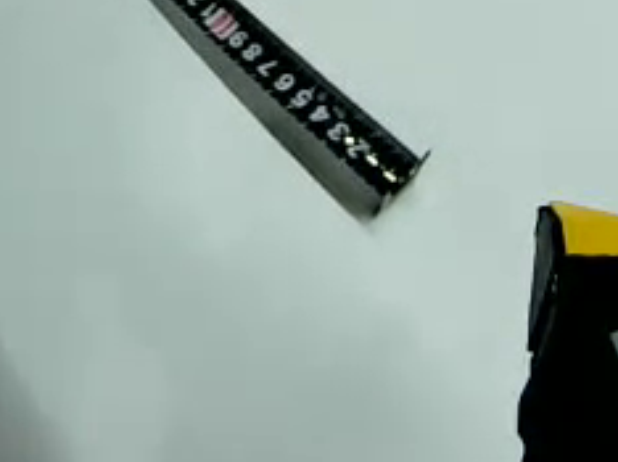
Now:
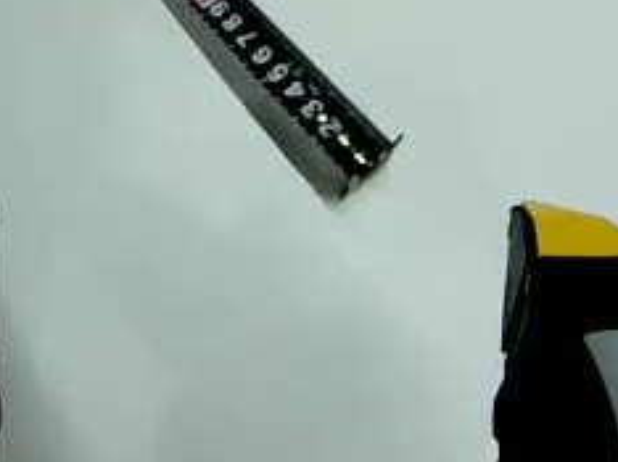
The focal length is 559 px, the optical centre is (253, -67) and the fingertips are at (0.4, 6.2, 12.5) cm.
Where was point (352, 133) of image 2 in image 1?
[380, 152]
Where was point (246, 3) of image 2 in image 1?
[266, 33]
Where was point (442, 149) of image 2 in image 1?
[465, 161]
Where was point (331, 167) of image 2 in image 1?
[362, 187]
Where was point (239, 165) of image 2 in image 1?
[261, 185]
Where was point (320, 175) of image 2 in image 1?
[351, 195]
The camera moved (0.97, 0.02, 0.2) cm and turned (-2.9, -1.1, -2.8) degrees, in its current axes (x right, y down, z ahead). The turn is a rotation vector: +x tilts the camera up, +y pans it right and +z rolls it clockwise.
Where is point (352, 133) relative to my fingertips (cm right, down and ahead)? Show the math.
Same point in image 1: (380, 152)
Lens distortion: too large to triangulate
Depth by eye ≈ 18.4 cm
Right of the camera ≈ 3.4 cm
Down from the camera ≈ 7.0 cm
Offset = (right, down, depth) − fingertips = (3.4, 7.0, 18.4) − (0.4, 6.2, 12.5) = (3.0, 0.8, 5.9) cm
Between the fingers? no
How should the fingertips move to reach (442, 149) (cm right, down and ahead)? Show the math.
Same point in image 1: (465, 161)
Lens distortion: too large to triangulate
Depth by eye ≈ 19.3 cm
Right of the camera ≈ 7.2 cm
Down from the camera ≈ 8.2 cm
Offset = (right, down, depth) − fingertips = (7.2, 8.2, 19.3) − (0.4, 6.2, 12.5) = (6.8, 2.0, 6.8) cm
Between the fingers? no
